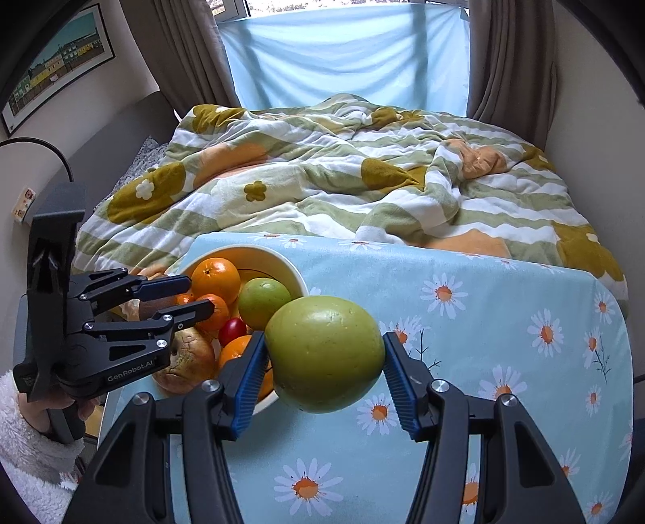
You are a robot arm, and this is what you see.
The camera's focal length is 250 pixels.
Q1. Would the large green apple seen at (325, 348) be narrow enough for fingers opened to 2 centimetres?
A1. no

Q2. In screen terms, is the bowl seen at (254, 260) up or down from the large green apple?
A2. up

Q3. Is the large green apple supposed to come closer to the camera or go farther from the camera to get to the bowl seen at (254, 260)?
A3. farther

